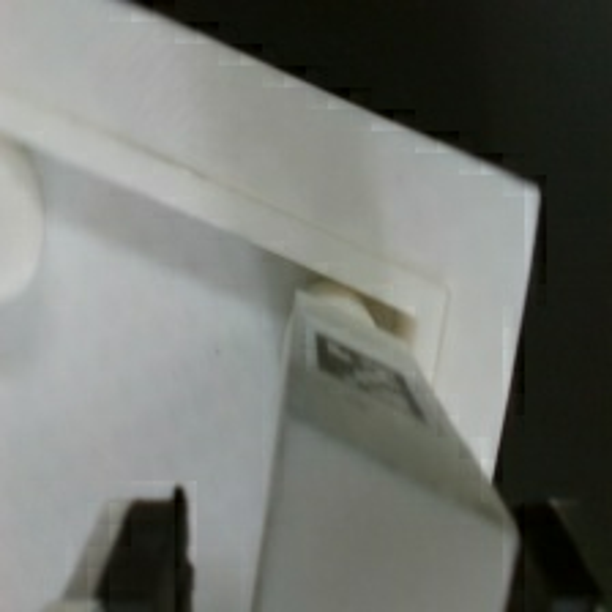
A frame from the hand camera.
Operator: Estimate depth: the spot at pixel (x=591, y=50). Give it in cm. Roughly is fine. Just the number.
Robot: 14
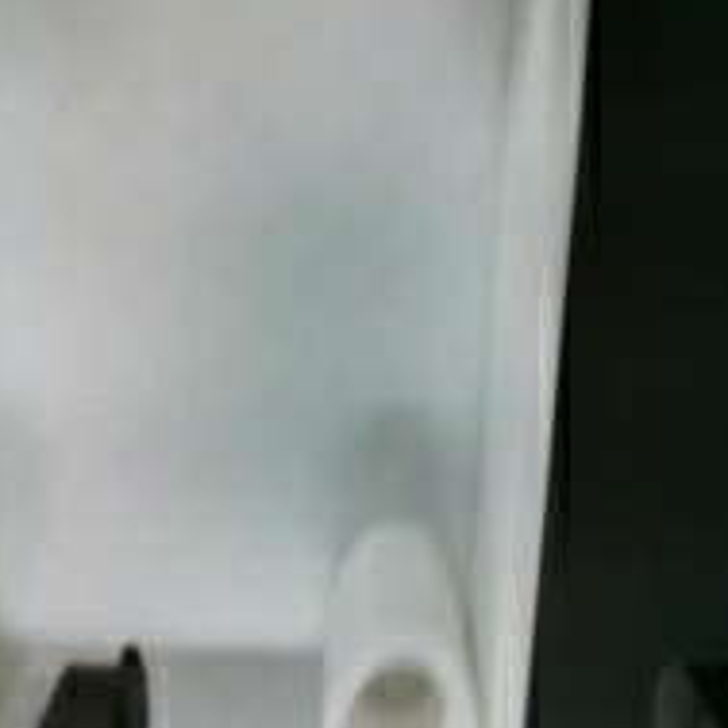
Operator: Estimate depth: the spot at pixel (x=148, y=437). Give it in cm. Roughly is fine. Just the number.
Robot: 14
